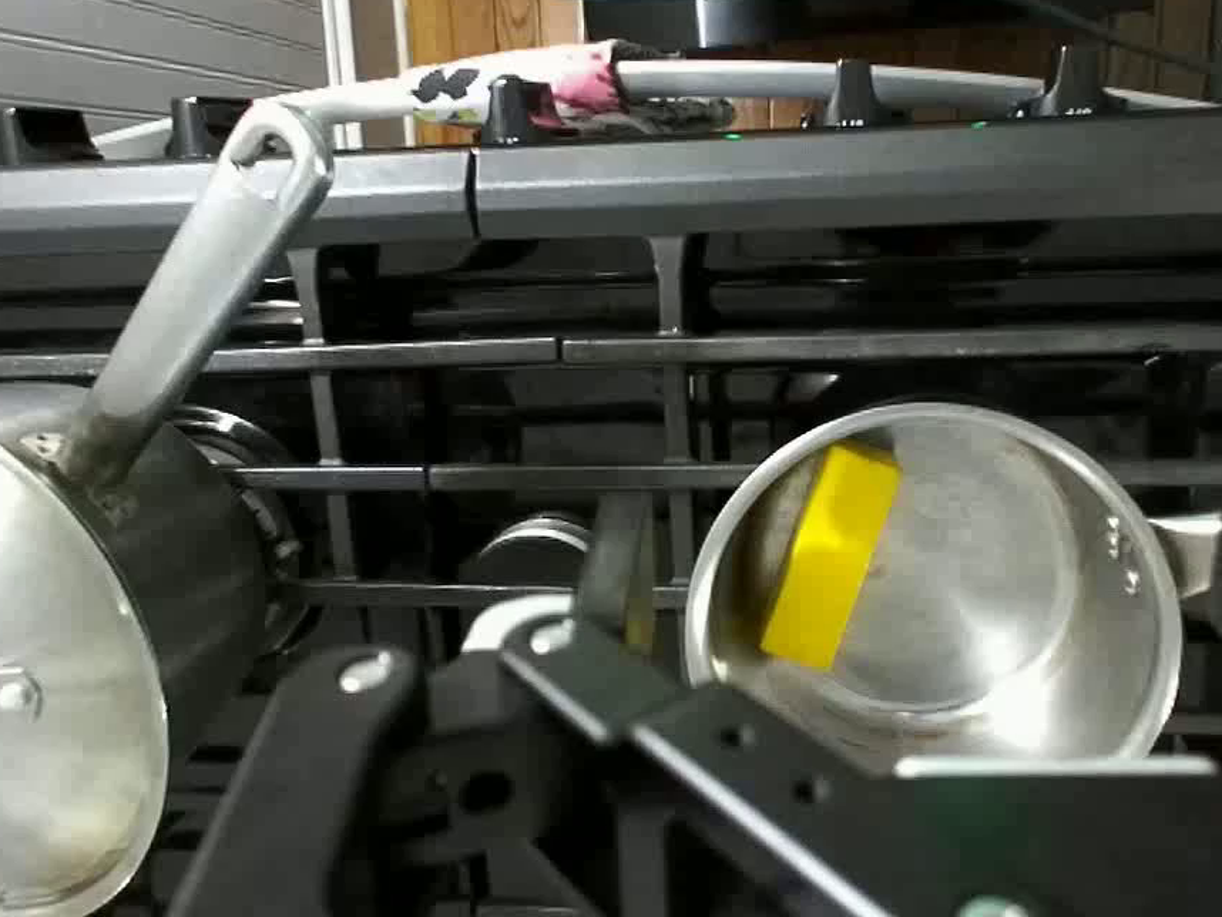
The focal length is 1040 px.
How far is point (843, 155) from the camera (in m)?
0.39
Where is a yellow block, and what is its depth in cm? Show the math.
Position in the image: (833, 556)
Edge pixels: (792, 661), (868, 447)
Apparent size = sqrt((868 - 792)**2 + (661 - 447)**2) = 227 px
Real size ~ 8.5 cm
Depth = focal length * real size / apparent size = 1040 * 8.5 / 227 = 38.9 cm
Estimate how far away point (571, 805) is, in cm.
11.8
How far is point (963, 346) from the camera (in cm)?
39.0
